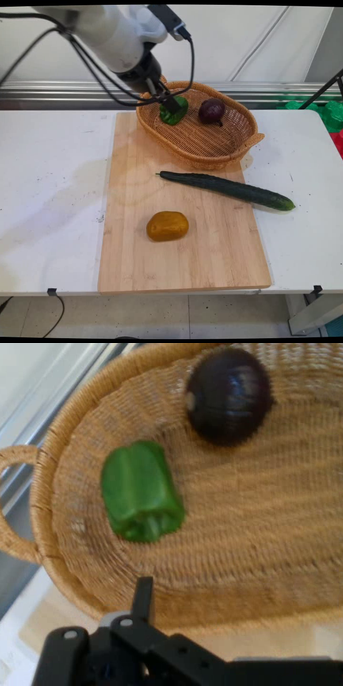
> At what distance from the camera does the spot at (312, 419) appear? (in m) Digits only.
0.398
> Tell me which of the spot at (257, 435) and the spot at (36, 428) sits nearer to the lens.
spot at (257, 435)
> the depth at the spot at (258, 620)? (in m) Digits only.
0.302
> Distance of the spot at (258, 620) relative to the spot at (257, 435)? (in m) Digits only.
0.184
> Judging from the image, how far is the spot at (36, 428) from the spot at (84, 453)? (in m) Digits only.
0.135
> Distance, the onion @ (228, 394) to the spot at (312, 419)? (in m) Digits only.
0.096
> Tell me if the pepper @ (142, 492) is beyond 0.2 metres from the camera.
Yes
